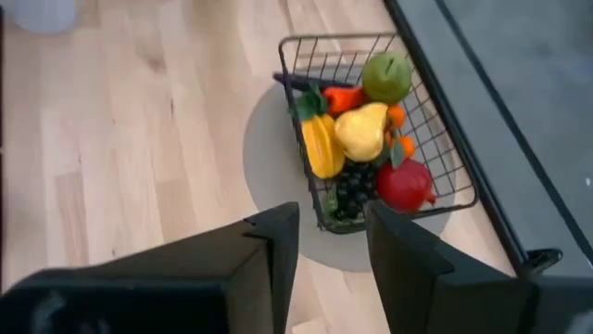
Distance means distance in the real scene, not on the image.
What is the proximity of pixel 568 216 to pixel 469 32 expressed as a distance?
1436 millimetres

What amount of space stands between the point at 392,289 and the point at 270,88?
485mm

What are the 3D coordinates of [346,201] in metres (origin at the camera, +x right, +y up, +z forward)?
(0.077, -0.052, 0.439)

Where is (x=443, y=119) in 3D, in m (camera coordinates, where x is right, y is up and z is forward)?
(0.288, 0.091, 0.573)

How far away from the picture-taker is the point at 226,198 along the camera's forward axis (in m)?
0.45

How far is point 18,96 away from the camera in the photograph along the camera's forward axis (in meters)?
0.45

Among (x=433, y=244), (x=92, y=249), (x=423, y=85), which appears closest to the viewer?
(x=433, y=244)

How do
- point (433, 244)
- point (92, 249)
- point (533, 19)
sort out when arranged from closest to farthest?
point (433, 244)
point (92, 249)
point (533, 19)

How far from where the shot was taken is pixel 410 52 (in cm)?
61.8

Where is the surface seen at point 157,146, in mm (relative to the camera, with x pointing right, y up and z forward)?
(-212, 31, 455)

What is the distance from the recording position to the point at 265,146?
48.5cm

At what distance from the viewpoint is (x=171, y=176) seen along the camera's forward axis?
443mm

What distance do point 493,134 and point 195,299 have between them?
2.22 m

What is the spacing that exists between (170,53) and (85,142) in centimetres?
20.3

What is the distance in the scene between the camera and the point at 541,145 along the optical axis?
1.98 meters

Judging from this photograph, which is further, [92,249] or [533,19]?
[533,19]

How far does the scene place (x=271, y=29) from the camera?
57.6 centimetres

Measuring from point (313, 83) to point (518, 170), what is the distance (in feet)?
6.19

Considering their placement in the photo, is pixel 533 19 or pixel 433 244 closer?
pixel 433 244

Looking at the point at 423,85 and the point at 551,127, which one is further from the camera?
the point at 551,127

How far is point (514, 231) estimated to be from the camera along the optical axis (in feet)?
1.69

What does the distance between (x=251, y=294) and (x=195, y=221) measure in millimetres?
408

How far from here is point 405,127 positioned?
0.55 meters
